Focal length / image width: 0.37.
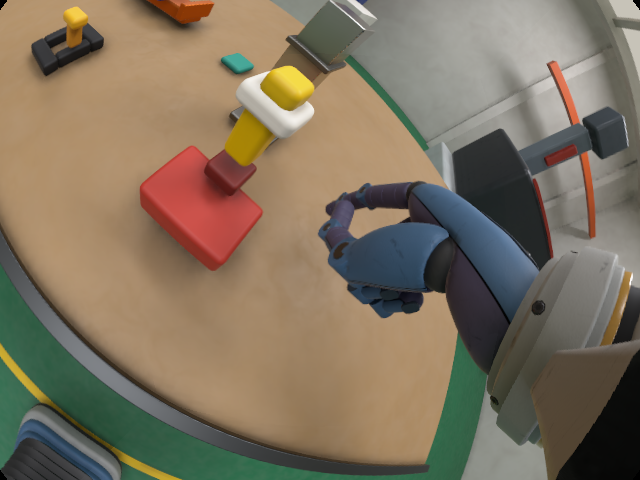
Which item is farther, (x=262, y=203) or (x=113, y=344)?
(x=262, y=203)

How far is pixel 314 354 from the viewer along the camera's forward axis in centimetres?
26.9

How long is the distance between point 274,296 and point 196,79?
1.111 feet

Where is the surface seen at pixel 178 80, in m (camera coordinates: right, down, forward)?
(-0.208, -0.235, 0.250)

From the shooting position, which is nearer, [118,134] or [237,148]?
[237,148]

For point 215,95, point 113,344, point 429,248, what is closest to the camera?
point 429,248

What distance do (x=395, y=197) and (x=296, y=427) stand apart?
0.272 meters

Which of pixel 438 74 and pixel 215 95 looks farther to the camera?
pixel 438 74

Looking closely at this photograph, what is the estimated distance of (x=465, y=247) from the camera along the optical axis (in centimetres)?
7.0

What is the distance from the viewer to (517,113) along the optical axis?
235.5 centimetres

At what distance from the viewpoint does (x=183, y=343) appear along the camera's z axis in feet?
0.607

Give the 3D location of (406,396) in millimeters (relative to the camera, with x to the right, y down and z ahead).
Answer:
(158, 285, 348)

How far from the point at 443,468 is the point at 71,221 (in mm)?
3378

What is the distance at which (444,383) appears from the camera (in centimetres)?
44.0

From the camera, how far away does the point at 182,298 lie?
7.82 inches

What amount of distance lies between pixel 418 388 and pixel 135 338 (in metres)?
0.467

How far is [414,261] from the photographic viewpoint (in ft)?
0.273

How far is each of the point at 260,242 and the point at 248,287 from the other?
2.18 inches

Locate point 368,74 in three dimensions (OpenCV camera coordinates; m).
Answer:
(0.745, -2.542, 2.983)

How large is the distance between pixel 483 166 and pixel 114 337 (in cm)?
214.7

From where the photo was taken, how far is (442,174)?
1.688m

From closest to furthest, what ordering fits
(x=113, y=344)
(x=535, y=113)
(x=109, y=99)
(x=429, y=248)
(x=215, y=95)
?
(x=429, y=248) → (x=113, y=344) → (x=109, y=99) → (x=215, y=95) → (x=535, y=113)

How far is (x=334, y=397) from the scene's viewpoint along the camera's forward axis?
265 millimetres
